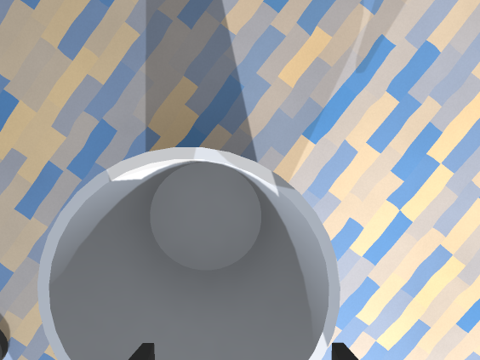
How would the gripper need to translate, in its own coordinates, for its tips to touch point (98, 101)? 6.3 centimetres to the left, 6.9 centimetres up, 7.0 centimetres forward
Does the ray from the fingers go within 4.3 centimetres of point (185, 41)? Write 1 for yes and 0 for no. 0
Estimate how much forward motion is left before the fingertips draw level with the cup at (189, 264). 6.7 centimetres
